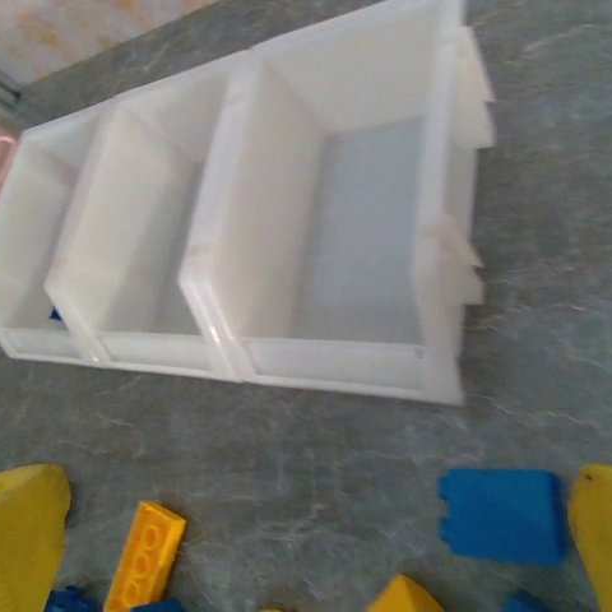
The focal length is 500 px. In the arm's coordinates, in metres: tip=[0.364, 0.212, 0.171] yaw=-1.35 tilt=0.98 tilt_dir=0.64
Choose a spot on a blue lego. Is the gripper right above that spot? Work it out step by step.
Blue lego: at (504, 514)
Spot straight below the gripper: (486, 503)
Error right in the image ≈ 0.005 m
Error up in the image ≈ -0.004 m
Image right, in the arm's axes = (cos(yaw), sin(yaw)) = (cos(-1.35), sin(-1.35)) = (0.219, -0.976)
Image up, in the arm's axes = (-sin(yaw), cos(yaw)) = (0.976, 0.219)
Move = error right × image right + error up × image up = 0.005 × (0.219, -0.976) + (-0.004) × (0.976, 0.219) = (-0.003, -0.006) m
New position = tip + move = (0.364, 0.212) + (-0.003, -0.006) = (0.361, 0.206) m
Distance to move = √((-0.003)² + (-0.006)²) = 0.007 m
Lined up (within 0.02 m)? 0.007 < 0.02, so yes
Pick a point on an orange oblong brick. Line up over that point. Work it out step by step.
Orange oblong brick: at (144, 555)
Spot straight below the gripper: (486, 503)
Error right in the image ≈ -0.204 m
Error up in the image ≈ -0.025 m
Image right, in the arm's axes = (cos(yaw), sin(yaw)) = (cos(-1.35), sin(-1.35)) = (0.219, -0.976)
Image up, in the arm's axes = (-sin(yaw), cos(yaw)) = (0.976, 0.219)
Move = error right × image right + error up × image up = -0.204 × (0.219, -0.976) + (-0.025) × (0.976, 0.219) = (-0.069, 0.194) m
New position = tip + move = (0.364, 0.212) + (-0.069, 0.194) = (0.295, 0.406) m
Distance to move = √((-0.069)² + 0.194²) = 0.206 m
Already lined up (within 0.02 m)? 0.206 ≥ 0.02, so no
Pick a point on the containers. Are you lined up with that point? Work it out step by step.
Containers: at (226, 191)
Spot straight below the gripper: (486, 503)
Error right in the image ≈ -0.096 m
Error up in the image ≈ 0.147 m
Image right, in the arm's axes = (cos(yaw), sin(yaw)) = (cos(-1.35), sin(-1.35)) = (0.219, -0.976)
Image up, in the arm's axes = (-sin(yaw), cos(yaw)) = (0.976, 0.219)
Move = error right × image right + error up × image up = -0.096 × (0.219, -0.976) + 0.147 × (0.976, 0.219) = (0.122, 0.126) m
New position = tip + move = (0.364, 0.212) + (0.122, 0.126) = (0.486, 0.338) m
Distance to move = √(0.122² + 0.126²) = 0.175 m
Lined up (within 0.02 m)? 0.175 ≥ 0.02, so no
